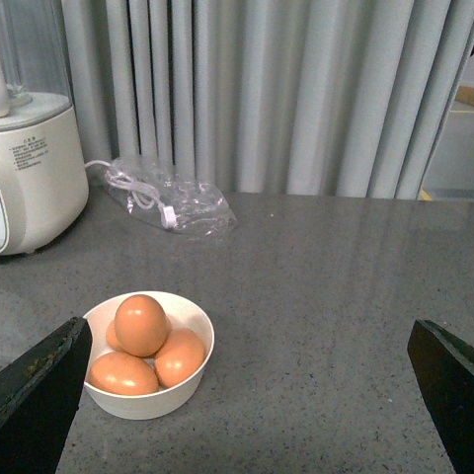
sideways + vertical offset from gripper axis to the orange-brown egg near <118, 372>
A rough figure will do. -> 8 centimetres left / 17 centimetres down
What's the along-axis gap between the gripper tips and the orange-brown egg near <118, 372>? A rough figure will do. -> 13 centimetres
